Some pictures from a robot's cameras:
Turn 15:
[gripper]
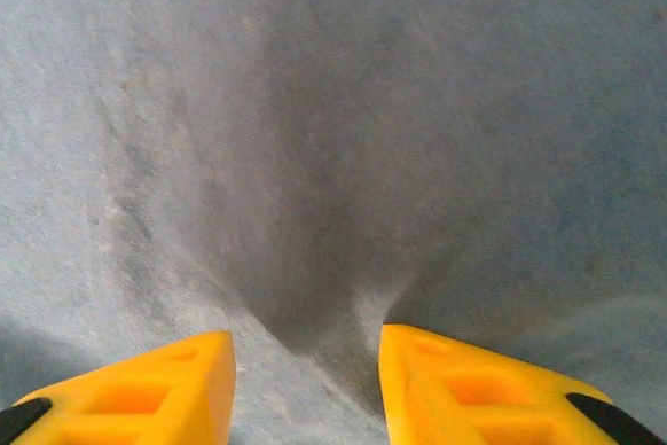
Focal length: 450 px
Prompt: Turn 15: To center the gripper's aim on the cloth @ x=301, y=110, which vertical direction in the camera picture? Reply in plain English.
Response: The gripper should go up.

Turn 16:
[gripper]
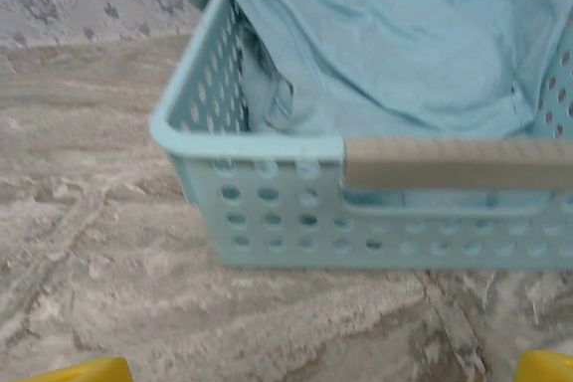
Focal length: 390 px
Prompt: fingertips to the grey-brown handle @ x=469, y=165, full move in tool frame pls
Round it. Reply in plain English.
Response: I'd say 4cm right, 4cm up and 5cm forward.

